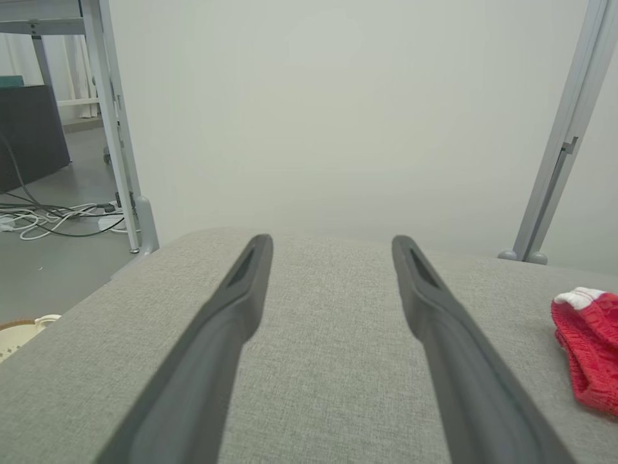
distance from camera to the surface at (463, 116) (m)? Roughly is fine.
0.60m
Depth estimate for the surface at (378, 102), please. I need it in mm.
633mm
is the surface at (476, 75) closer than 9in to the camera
Nope
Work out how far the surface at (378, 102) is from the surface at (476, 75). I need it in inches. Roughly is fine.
8in
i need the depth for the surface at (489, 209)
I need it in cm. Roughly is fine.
66cm
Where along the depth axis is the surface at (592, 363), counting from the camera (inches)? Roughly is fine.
8in
